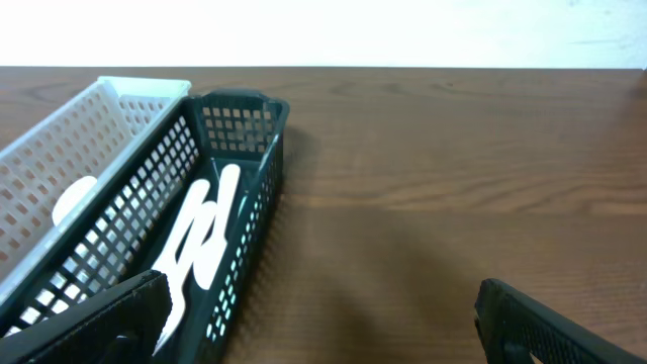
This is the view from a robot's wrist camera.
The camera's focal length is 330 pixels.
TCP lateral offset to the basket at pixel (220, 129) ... Left: 11.9 centimeters.
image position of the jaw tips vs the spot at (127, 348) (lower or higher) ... Higher.
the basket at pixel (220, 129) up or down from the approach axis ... Down.
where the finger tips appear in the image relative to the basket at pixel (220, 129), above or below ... Below.
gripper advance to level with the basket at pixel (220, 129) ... 30.2 centimeters.
